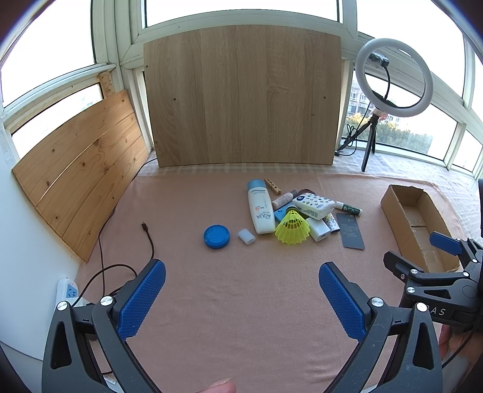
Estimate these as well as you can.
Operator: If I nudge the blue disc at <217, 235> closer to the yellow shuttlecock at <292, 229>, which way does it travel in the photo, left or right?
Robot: right
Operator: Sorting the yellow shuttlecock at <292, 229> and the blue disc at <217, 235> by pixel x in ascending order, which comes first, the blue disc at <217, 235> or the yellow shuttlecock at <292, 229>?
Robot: the blue disc
